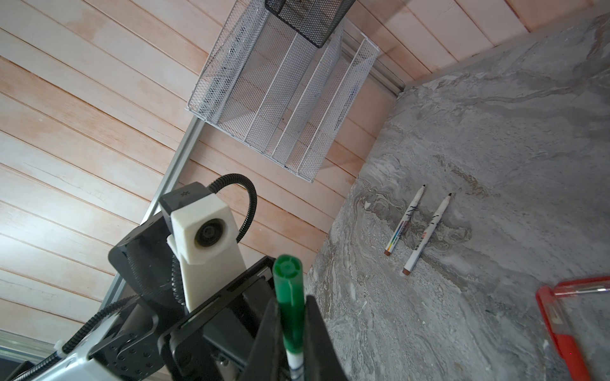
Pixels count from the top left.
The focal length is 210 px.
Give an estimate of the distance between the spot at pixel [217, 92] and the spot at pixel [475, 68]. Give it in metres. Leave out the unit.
0.494

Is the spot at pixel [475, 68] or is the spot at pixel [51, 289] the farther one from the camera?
spot at pixel [51, 289]

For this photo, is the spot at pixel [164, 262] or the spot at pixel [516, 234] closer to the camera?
spot at pixel [164, 262]

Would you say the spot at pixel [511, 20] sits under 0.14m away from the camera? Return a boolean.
False

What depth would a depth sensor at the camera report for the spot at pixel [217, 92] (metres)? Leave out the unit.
0.443

